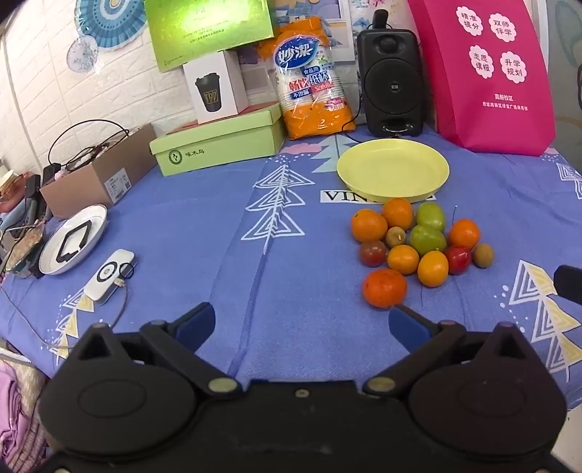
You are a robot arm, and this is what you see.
Please tell me the depth of the coffee cup at 215,86 as seen from the camera.
[1] 23.7 centimetres [2] 97.4 centimetres [3] 48.1 centimetres
3

Please tell me the depth of the blue patterned tablecloth at 204,233 as seen from the camera.
[1] 7.0 centimetres [2] 12.3 centimetres [3] 21.5 centimetres [4] 37.5 centimetres
4

Please tell me the depth of the white dish at 75,238 as seen from the camera.
[1] 28.3 centimetres [2] 44.2 centimetres
2

Please tell me the depth of the light green box at 218,146 as seen from the camera.
[1] 24.5 centimetres [2] 51.9 centimetres [3] 11.5 centimetres
2

Please tell me the depth of the open cardboard box at 98,178 as seen from the camera.
[1] 24.0 centimetres [2] 173.5 centimetres [3] 89.8 centimetres [4] 46.4 centimetres
4

Please tell me the depth of the black speaker at 390,82 as seen from the camera.
[1] 44.3 centimetres [2] 15.5 centimetres [3] 22.0 centimetres [4] 31.2 centimetres
1

